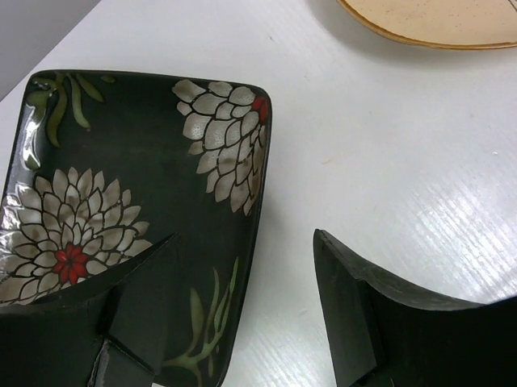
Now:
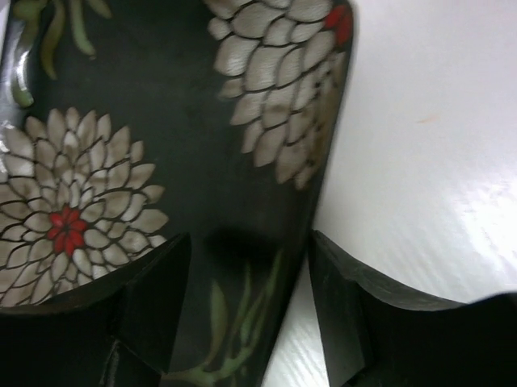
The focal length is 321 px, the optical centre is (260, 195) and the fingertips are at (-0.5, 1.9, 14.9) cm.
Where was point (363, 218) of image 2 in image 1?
[287, 231]
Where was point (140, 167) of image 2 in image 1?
[130, 209]
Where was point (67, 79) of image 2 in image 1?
[68, 146]
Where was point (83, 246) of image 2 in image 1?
[85, 274]
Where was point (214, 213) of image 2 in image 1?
[187, 238]
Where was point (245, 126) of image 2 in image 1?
[207, 174]
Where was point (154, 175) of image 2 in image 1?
[141, 214]
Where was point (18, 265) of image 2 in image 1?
[29, 296]
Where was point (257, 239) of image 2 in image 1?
[218, 253]
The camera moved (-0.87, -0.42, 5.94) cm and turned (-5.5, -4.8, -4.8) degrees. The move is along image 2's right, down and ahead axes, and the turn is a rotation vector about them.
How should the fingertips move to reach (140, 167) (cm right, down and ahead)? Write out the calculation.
Match in image 1: (130, 209)
Lens distortion: small, but the parallax is too slight for a reliable depth
Depth by eye ≈ 16.1 cm
Right of the camera = (x − centre x) × depth / focal length = (140 − 260) × 16.1 / 321 = -6.0 cm
Down from the camera = (y − centre y) × depth / focal length = (167 − 195) × 16.1 / 321 = -1.4 cm
Offset = (right, down, depth) − fingertips = (-6.0, -1.4, 16.1) − (-0.5, 1.9, 14.9) = (-5.5, -3.3, 1.2) cm
Between the fingers? no
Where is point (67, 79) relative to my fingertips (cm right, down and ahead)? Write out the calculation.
Match in image 1: (68, 146)
Lens distortion: small
Corrected for the turn = (68, 146) rotated by (5.5, 4.8, 4.8) degrees = (105, 102)
Parallax in x = 105 − 67 = 38 px
Pixels from centre = 105 − 260 = -155 px
Depth = (focal length × move right − pixels from centre × move ahead) / parallax = (321 × (-0.87) − (-155) × 5.94) / 38 = (-279.27 − (-920.7)) / 38 = 641.43 / 38 = 16.9 cm
Right of the camera ≈ -10.3 cm
Down from the camera ≈ -6.2 cm
Offset = (right, down, depth) − fingertips = (-10.3, -6.2, 16.9) − (-0.5, 1.9, 14.9) = (-9.8, -8.1, 2.0) cm
Between the fingers? no
